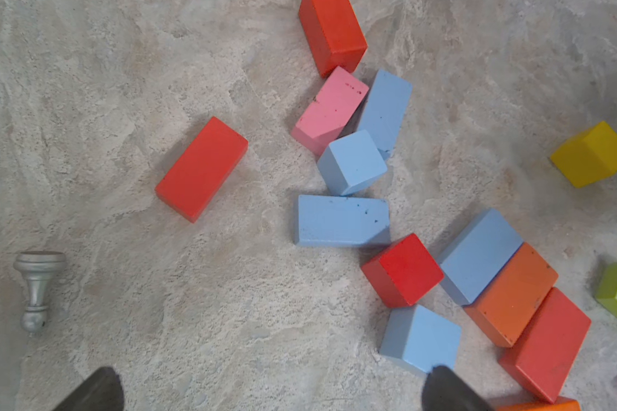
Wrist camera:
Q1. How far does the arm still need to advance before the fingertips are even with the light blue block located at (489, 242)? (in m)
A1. 0.13 metres

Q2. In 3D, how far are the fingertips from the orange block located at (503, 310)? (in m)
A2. 0.19 metres

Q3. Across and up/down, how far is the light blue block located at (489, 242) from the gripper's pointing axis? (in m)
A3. 0.14 metres right / 0.06 metres down

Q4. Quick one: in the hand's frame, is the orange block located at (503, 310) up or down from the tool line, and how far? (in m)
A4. 0.08 metres down

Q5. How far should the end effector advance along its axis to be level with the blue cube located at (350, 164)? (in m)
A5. 0.14 metres

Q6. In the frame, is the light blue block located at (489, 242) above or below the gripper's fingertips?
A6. Above

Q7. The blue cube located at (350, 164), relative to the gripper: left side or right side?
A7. Right

